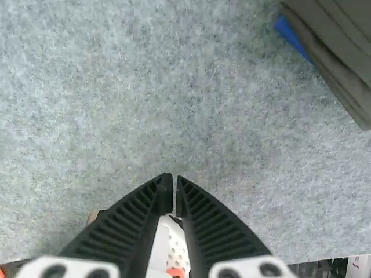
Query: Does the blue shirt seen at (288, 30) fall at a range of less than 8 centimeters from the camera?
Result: nope
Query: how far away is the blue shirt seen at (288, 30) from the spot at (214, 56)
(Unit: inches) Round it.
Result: The distance separating the spot at (214, 56) and the blue shirt seen at (288, 30) is roughly 2 inches.
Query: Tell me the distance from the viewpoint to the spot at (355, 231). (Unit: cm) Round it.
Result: The distance from the camera to the spot at (355, 231) is 25 centimeters.
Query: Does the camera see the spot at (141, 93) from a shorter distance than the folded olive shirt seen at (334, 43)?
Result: nope
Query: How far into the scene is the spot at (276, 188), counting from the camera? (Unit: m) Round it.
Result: From where the picture was taken, the spot at (276, 188) is about 0.23 meters away.
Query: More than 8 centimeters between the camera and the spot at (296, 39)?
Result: yep
